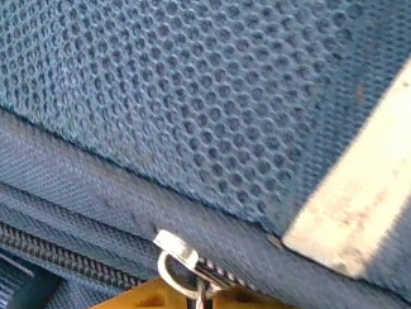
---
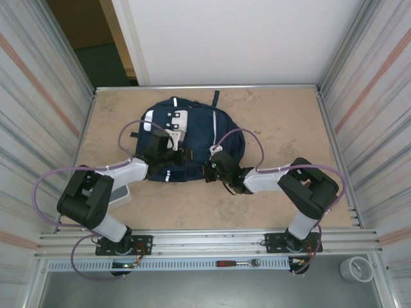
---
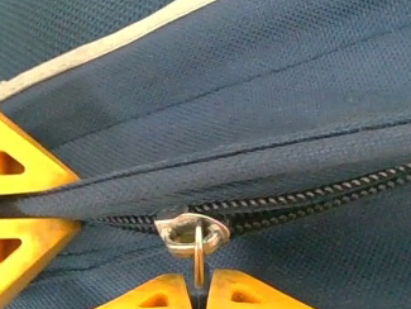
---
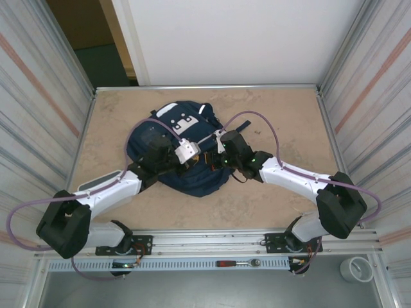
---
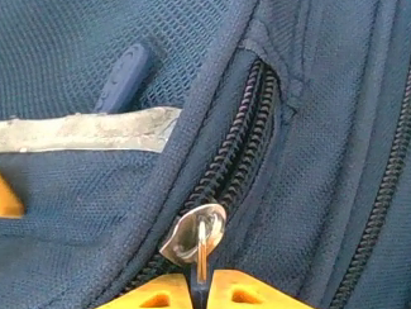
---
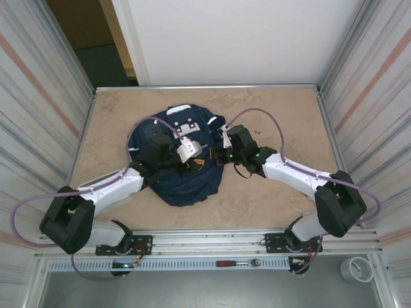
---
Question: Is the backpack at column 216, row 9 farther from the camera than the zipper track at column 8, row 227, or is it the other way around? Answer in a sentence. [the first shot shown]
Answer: Of the backpack at column 216, row 9 and the zipper track at column 8, row 227, the camera is farther from the zipper track.

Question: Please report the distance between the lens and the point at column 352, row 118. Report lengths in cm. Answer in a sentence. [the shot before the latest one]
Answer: The image puts the point at column 352, row 118 at a depth of 11.8 centimeters.

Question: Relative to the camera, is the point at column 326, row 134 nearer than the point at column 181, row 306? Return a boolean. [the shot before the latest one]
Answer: False

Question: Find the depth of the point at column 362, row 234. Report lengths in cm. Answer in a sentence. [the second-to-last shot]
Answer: The camera depth at the point at column 362, row 234 is 12.0 centimeters.

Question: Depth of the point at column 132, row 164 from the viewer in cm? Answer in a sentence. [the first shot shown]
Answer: Relative to the camera, the point at column 132, row 164 sits at a depth of 7.2 centimeters.

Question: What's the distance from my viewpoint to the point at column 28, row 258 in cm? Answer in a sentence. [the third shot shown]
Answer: The point at column 28, row 258 sits 9.9 centimeters from the camera.

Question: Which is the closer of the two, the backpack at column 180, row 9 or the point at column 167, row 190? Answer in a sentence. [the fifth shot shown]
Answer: Between the backpack at column 180, row 9 and the point at column 167, row 190, the lens is nearest to the point at column 167, row 190.

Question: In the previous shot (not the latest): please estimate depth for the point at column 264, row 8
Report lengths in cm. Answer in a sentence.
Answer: The camera sees the point at column 264, row 8 at a depth of 10.7 centimeters.

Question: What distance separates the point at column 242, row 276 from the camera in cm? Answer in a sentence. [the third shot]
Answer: The camera's distance to the point at column 242, row 276 comes out to 9.2 centimeters.

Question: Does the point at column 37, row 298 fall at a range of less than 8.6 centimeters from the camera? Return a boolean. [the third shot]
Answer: False

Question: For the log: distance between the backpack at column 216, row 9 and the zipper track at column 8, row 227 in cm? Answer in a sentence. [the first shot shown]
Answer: The straight-line distance between the backpack at column 216, row 9 and the zipper track at column 8, row 227 is 5.7 centimeters.

